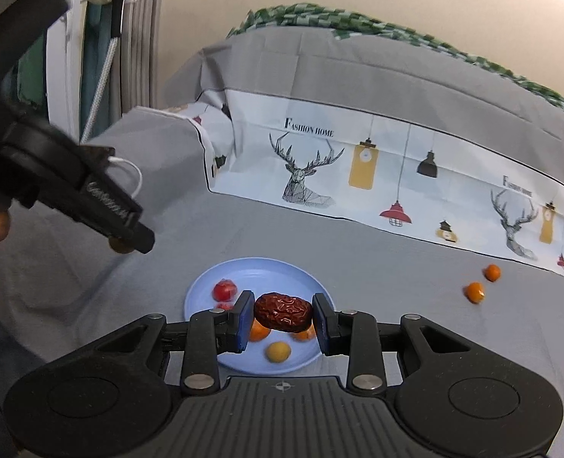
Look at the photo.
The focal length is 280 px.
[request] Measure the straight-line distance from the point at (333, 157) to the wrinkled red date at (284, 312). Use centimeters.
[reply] 63
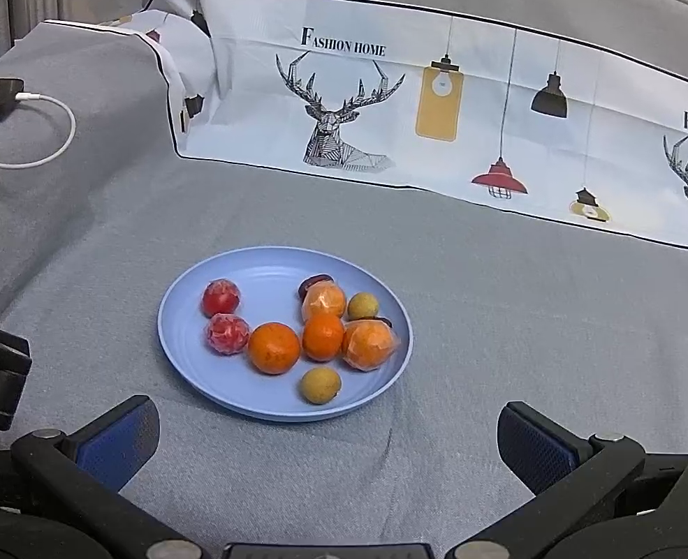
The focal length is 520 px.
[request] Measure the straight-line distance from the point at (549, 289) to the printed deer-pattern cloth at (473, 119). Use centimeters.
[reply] 32
